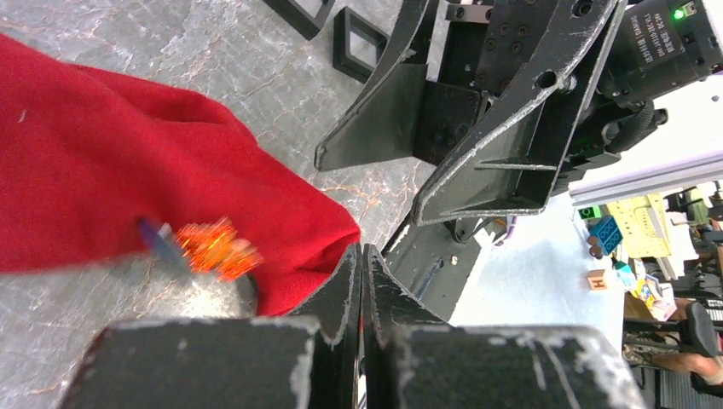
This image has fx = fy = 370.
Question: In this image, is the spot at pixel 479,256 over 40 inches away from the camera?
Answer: No

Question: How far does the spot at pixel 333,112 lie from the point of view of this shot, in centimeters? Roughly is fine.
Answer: About 37 centimeters from the camera.

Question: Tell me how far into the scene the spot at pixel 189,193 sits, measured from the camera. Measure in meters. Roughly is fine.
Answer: Looks like 0.23 meters.

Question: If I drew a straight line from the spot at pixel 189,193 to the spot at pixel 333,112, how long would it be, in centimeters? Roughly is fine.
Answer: approx 19 centimeters

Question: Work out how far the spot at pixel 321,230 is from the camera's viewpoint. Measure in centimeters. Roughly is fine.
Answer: I'd estimate 27 centimeters.

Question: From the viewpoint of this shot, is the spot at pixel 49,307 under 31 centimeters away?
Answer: Yes

